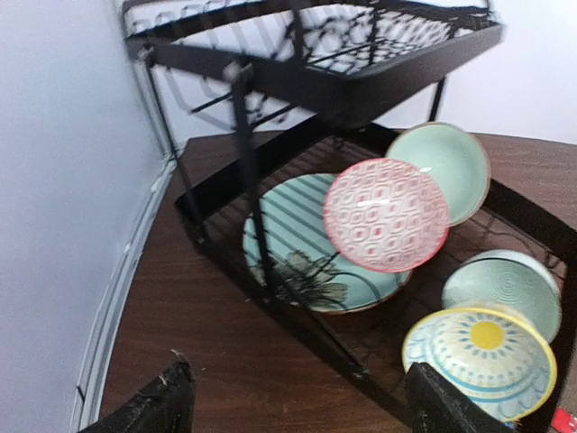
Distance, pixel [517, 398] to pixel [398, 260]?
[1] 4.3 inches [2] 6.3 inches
2
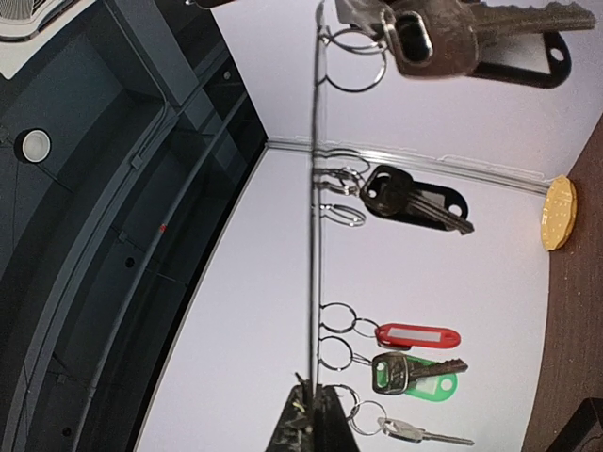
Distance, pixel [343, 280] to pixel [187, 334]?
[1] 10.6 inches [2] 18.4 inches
2
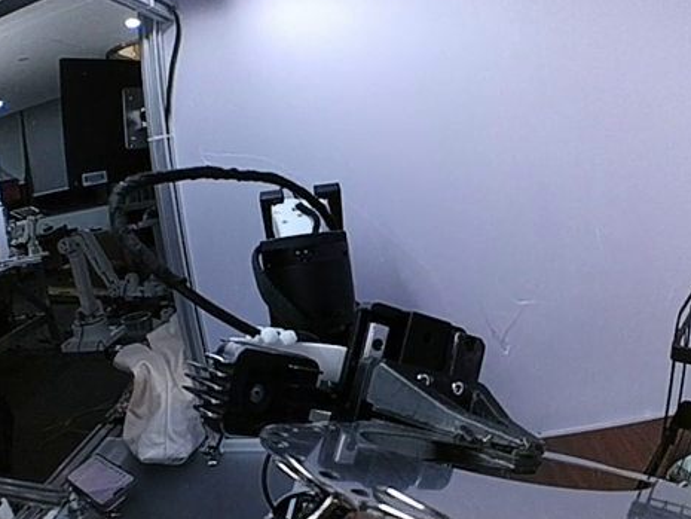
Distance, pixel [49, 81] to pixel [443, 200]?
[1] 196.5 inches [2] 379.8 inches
1
